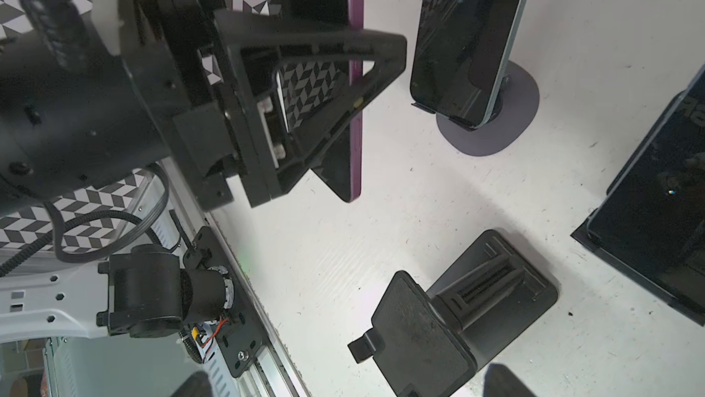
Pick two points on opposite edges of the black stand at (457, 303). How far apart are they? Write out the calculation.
True span ≈ 13.2 cm
Endpoints: (381, 372), (517, 251)
Apparent span = √((517 - 381)² + (372 - 251)²) = 182 px
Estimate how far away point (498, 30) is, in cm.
21.2
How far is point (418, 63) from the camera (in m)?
0.263
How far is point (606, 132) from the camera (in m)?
0.256
